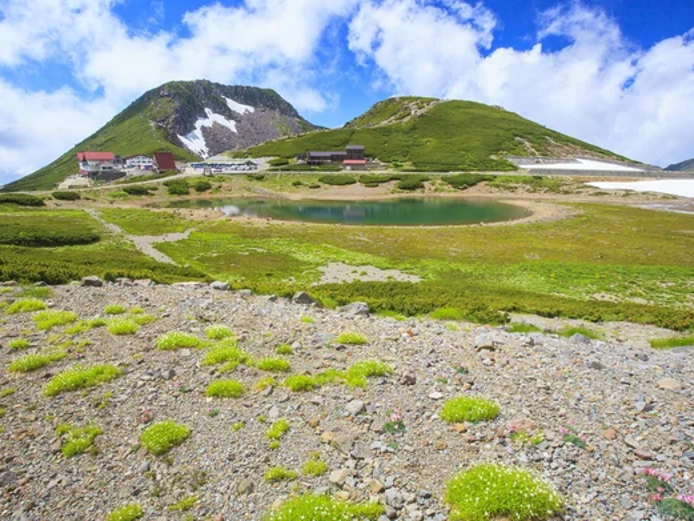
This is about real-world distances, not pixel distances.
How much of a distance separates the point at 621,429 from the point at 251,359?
10903 millimetres

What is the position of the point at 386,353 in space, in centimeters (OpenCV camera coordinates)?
(149, 353, 1431)

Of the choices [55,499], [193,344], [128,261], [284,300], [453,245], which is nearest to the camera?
[55,499]

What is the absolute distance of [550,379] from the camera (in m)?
12.6

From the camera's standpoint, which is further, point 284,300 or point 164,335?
point 284,300

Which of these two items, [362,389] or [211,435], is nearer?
[211,435]

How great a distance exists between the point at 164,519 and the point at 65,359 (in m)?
7.89

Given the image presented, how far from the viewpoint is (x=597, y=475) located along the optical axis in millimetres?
8378

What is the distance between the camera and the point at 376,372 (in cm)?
1252

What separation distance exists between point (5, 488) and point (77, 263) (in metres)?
32.5

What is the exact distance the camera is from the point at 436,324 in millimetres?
19927

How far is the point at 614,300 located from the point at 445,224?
48.1 m

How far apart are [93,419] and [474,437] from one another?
10.2 metres

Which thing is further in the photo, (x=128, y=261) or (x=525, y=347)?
(x=128, y=261)

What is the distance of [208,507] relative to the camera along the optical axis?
313 inches

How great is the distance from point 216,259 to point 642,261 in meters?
52.8

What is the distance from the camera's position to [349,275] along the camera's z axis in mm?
41294

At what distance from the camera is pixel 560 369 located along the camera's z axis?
13350 millimetres

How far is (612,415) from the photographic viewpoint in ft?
34.4

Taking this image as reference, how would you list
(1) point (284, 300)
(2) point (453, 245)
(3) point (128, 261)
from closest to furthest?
(1) point (284, 300) → (3) point (128, 261) → (2) point (453, 245)

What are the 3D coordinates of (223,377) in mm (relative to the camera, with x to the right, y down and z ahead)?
(-4020, 3796, 12129)

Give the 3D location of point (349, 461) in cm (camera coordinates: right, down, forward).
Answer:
(5, 476, 893)

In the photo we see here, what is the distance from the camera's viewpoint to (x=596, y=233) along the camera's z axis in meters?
65.4
